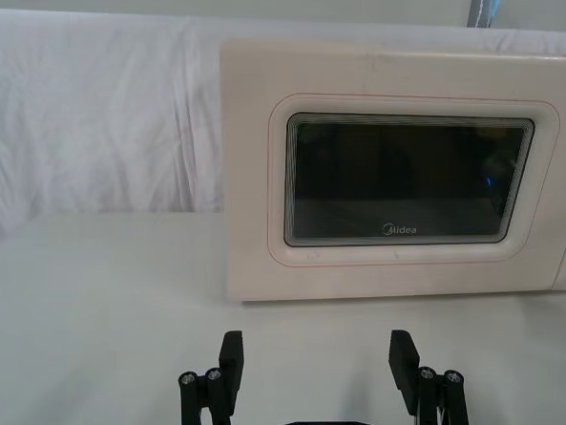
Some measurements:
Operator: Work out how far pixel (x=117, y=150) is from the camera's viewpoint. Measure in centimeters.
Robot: 65.2
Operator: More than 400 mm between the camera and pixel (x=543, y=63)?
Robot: nope
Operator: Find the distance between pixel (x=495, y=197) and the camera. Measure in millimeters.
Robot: 362
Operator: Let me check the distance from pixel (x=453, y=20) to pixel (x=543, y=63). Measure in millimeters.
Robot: 649
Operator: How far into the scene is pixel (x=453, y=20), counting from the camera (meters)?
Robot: 0.850
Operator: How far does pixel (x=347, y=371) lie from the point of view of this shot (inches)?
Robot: 12.5
